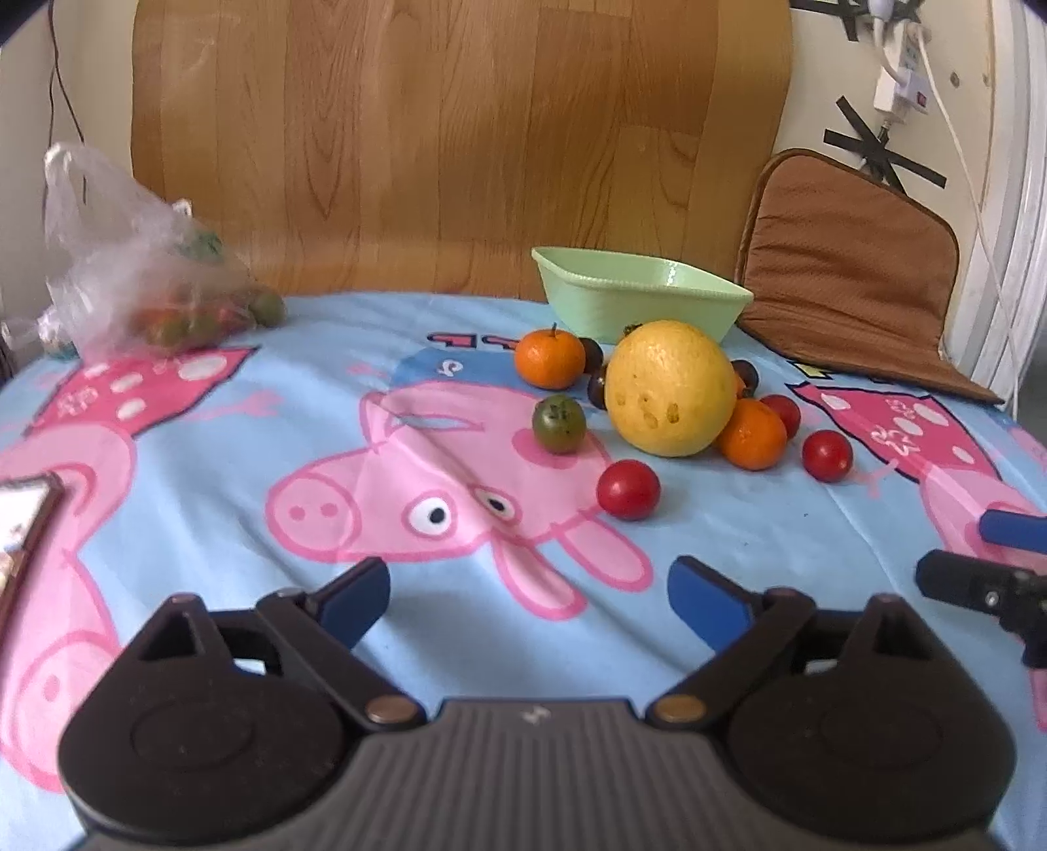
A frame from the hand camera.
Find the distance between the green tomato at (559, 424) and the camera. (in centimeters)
About 22.3 centimeters.

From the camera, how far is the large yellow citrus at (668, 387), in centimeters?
21.0 centimeters from the camera.

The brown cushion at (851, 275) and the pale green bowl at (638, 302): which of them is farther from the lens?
It's the brown cushion.

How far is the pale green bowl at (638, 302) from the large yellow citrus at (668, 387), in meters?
Looks like 0.155 meters.

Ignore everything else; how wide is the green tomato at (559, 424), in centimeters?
Around 2.6 centimeters, I'd say.

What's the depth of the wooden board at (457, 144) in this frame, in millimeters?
The camera is 411 millimeters from the wooden board at (457, 144).

